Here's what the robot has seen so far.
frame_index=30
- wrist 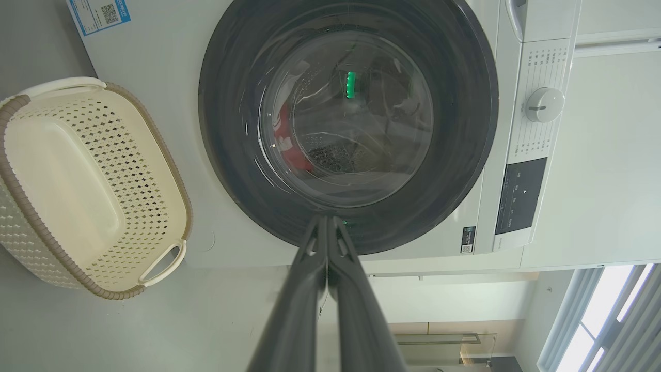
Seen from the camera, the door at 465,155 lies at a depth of 38 centimetres.
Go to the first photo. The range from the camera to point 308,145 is 51 centimetres.
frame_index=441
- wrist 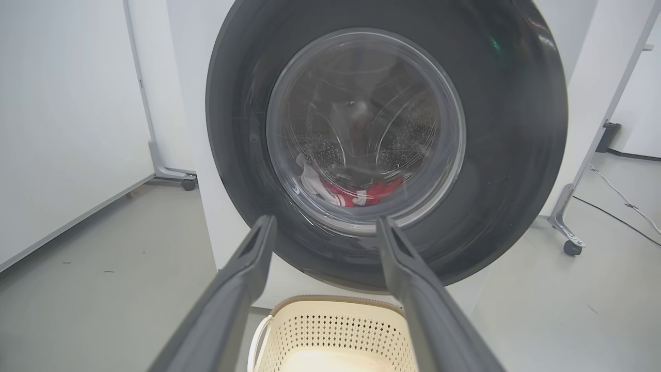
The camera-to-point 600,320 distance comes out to 68 centimetres.
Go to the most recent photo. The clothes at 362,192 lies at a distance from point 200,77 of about 34 centimetres.
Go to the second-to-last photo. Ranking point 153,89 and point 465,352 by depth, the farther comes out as point 465,352.
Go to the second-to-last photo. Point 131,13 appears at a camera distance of 37 centimetres.
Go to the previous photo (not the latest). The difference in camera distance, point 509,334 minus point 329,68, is 306 centimetres.
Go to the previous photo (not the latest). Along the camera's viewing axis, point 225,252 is 55 centimetres out.
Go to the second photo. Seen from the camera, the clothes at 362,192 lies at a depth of 51 centimetres.
